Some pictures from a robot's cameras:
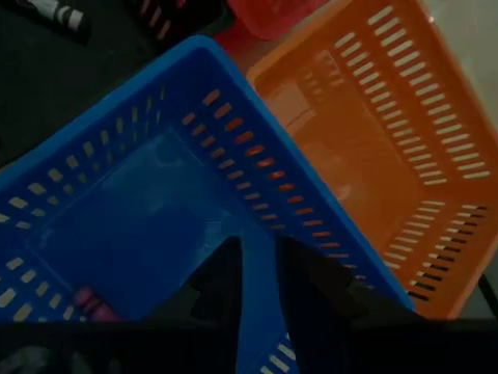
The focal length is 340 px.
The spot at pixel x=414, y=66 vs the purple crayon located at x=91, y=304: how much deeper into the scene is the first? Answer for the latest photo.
Close to 4.9 centimeters.
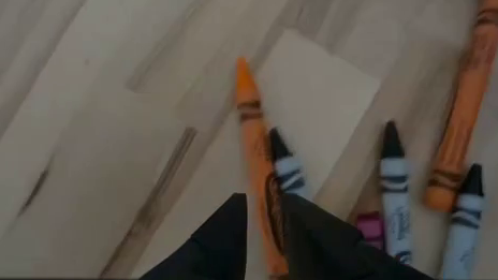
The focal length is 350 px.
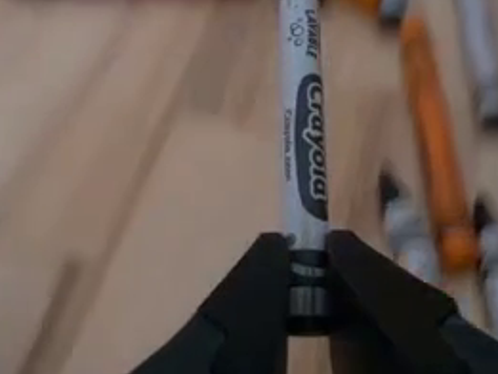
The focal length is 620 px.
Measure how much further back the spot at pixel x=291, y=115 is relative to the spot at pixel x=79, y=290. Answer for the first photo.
The gap is 5.9 centimeters.
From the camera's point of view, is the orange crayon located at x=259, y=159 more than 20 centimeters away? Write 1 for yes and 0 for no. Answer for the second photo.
0
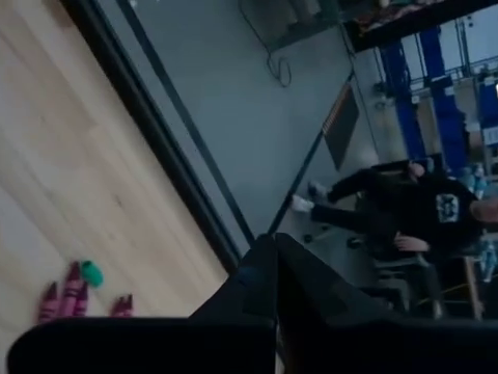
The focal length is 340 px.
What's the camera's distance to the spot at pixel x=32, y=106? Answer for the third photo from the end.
12.9 centimeters, roughly.
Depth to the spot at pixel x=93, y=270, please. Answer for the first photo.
The spot at pixel x=93, y=270 sits about 14.9 centimeters away.
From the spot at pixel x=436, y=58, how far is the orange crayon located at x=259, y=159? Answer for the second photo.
It's about 7.7 centimeters.
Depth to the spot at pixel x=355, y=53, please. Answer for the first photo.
Depth: 20.6 centimeters.
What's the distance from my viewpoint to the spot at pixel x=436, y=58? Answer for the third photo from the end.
13.2 centimeters.
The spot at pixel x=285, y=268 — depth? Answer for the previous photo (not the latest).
The camera is 8.9 centimeters from the spot at pixel x=285, y=268.
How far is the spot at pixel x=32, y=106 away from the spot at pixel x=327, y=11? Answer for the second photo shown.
~11.8 centimeters
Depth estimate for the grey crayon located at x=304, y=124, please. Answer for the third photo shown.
Approximately 11.8 centimeters.
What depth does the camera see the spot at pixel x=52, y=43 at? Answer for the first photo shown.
14.7 centimeters from the camera.
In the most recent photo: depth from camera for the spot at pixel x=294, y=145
It's about 265.3 centimeters away.
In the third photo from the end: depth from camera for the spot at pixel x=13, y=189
12.6 centimeters or so.
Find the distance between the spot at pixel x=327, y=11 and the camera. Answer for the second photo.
The camera is 13.4 centimeters from the spot at pixel x=327, y=11.
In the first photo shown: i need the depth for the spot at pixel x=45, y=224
Approximately 14.0 centimeters.
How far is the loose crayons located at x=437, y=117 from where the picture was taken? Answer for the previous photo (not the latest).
Roughly 17.2 centimeters.
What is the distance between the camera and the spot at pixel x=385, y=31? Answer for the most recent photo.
381.3 centimeters from the camera.
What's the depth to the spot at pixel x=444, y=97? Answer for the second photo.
13.1 centimeters.
